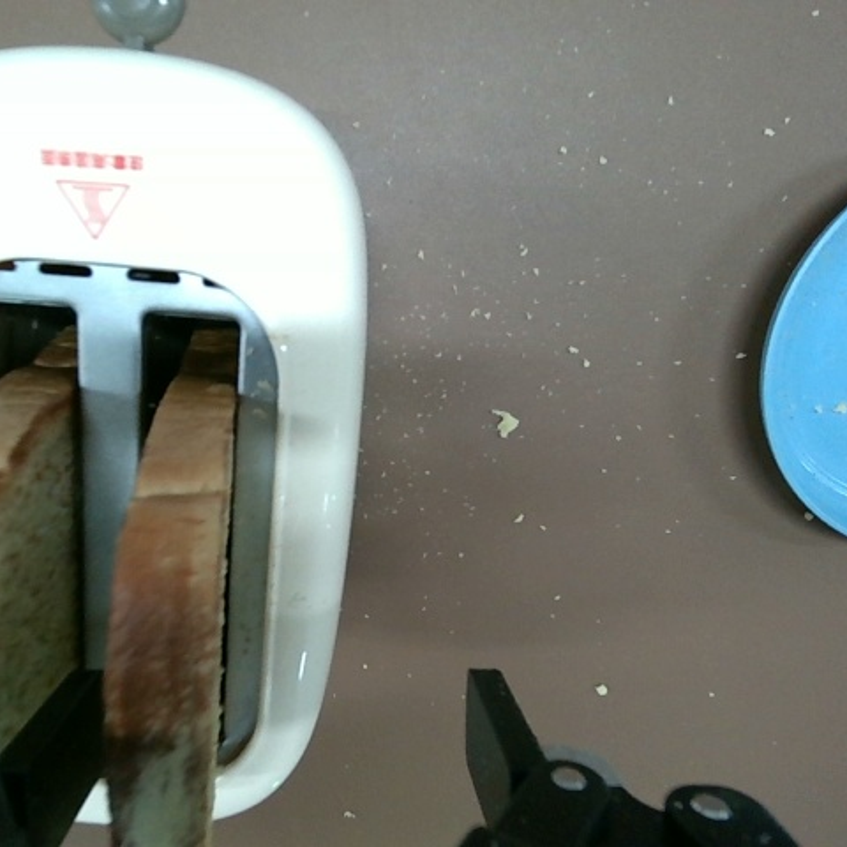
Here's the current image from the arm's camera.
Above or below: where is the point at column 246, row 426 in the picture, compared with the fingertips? In the picture, the point at column 246, row 426 is above the fingertips.
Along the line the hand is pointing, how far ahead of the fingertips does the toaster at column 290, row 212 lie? Close to 0.010 m.
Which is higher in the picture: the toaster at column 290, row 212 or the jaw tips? The toaster at column 290, row 212 is higher in the picture.
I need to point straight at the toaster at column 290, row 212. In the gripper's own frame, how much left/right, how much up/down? Shift 0.001 m to the right and 0.114 m up.
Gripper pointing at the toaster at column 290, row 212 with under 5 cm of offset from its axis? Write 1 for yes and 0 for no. 0
